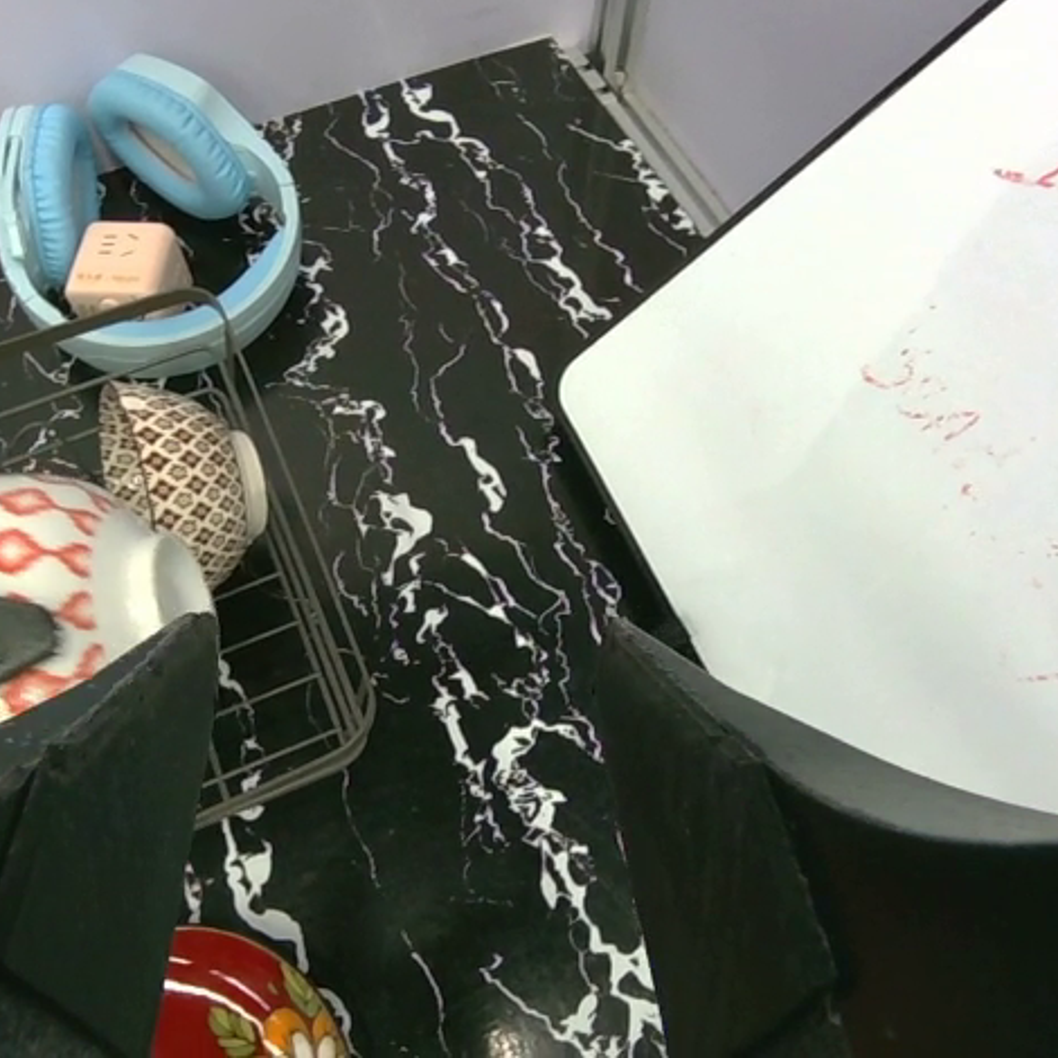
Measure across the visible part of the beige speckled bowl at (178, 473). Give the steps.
Real span ≈ 10.4 cm
Edge pixels: (102, 391), (258, 537)
Span in pixels = √((258 − 102)² + (537 − 391)²) = 214 px
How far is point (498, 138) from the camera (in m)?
0.637
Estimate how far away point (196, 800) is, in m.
0.136
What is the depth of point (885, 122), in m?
0.402
